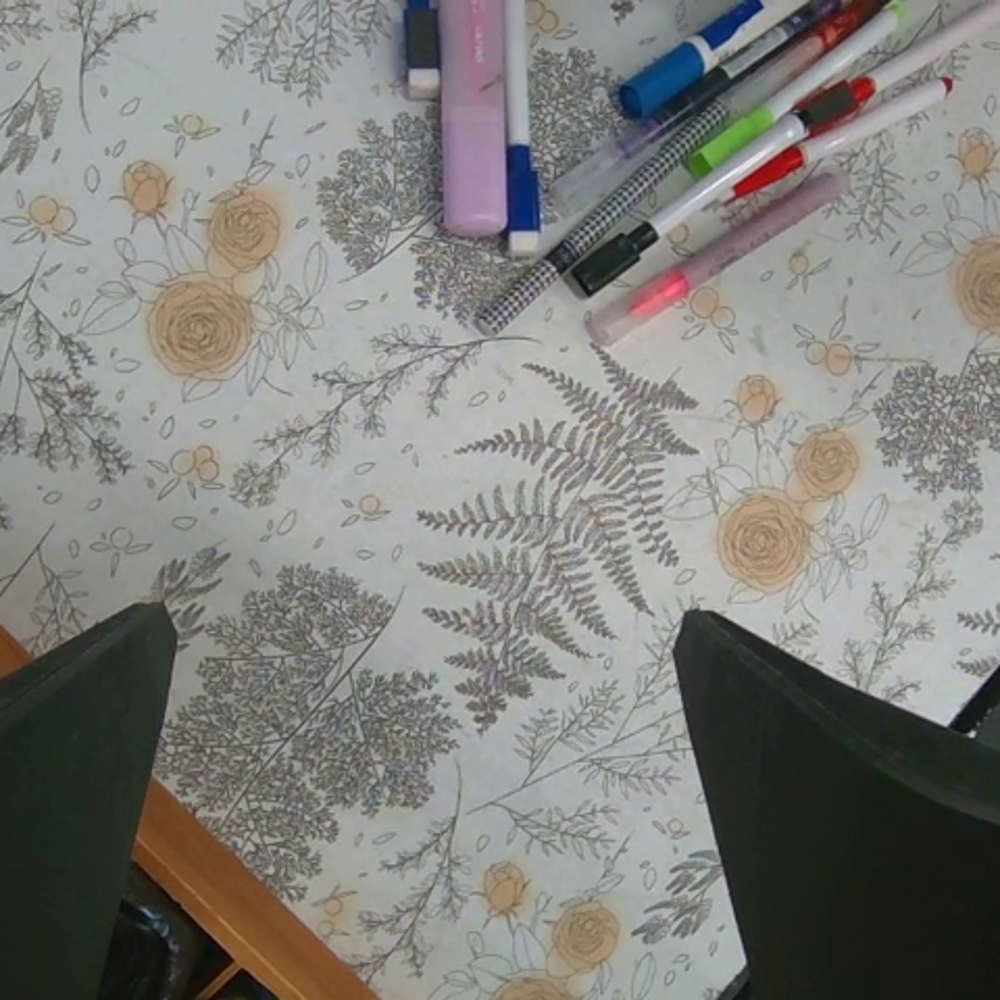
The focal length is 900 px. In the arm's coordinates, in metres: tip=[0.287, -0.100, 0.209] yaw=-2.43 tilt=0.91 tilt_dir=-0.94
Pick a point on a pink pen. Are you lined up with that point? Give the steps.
Pink pen: at (476, 115)
Spot straight below the gripper: (383, 576)
Error right in the image ≈ 0.033 m
Error up in the image ≈ 0.171 m
Image right, in the arm's axes = (cos(yaw), sin(yaw)) = (cos(-2.43), sin(-2.43)) = (-0.757, -0.653)
Image up, in the arm's axes = (-sin(yaw), cos(yaw)) = (0.653, -0.757)
Move = error right × image right + error up × image up = 0.033 × (-0.757, -0.653) + 0.171 × (0.653, -0.757) = (0.087, -0.151) m
New position = tip + move = (0.287, -0.100) + (0.087, -0.151) = (0.374, -0.251) m
Length of the move = √(0.087² + (-0.151)²) = 0.174 m
Lined up (within 0.02 m)? 0.174 ≥ 0.02, so no
